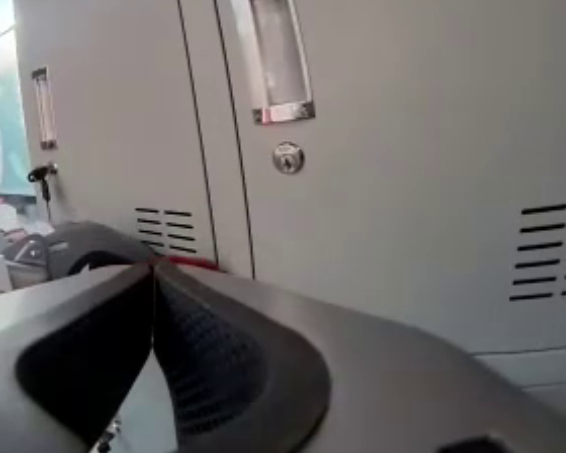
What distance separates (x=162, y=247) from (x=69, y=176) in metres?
0.147

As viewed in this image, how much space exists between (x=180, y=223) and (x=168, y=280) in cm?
16.6

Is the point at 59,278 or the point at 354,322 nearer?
the point at 354,322

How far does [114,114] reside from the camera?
238 mm

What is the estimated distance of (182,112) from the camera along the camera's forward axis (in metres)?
0.217

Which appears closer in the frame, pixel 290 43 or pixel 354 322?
pixel 354 322

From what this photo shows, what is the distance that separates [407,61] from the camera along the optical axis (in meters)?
0.165

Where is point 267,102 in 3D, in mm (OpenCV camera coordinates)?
(-7, -80, 196)

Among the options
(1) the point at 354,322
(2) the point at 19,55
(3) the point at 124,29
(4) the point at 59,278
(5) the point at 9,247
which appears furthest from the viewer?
(2) the point at 19,55

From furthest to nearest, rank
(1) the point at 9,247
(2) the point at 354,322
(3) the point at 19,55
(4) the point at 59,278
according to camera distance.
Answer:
1. (3) the point at 19,55
2. (4) the point at 59,278
3. (1) the point at 9,247
4. (2) the point at 354,322

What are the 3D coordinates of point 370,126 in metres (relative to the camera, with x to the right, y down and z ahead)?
(0.054, -0.056, 0.185)

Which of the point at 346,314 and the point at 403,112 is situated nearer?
the point at 346,314

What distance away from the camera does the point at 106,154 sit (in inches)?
10.20

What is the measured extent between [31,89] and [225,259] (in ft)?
1.045

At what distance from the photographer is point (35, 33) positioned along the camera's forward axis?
9.09 inches

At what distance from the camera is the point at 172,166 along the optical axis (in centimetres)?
23.8

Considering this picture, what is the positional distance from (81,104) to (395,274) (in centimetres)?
31.0

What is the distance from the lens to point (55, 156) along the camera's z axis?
0.946 ft

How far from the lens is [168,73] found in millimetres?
207

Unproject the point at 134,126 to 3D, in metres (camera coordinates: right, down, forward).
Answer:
(-0.126, -0.083, 0.236)

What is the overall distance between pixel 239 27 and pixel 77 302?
0.623 ft

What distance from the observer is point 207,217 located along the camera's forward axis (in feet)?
0.809

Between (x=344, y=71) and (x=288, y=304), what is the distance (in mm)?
140
